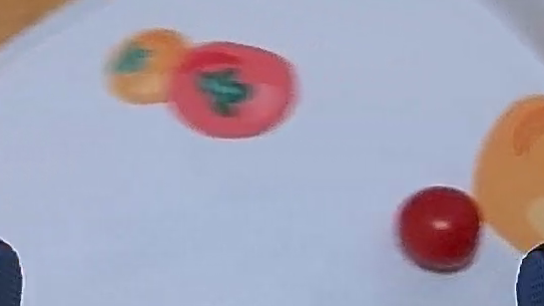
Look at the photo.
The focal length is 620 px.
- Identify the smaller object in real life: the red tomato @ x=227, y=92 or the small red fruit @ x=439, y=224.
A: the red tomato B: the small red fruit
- B
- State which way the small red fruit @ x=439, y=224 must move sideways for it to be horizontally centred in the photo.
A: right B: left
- B
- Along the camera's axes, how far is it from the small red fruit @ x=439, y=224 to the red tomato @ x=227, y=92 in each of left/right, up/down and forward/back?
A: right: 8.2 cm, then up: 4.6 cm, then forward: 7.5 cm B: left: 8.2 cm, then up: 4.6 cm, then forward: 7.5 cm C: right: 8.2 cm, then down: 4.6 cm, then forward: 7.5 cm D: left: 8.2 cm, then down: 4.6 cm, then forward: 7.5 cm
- B
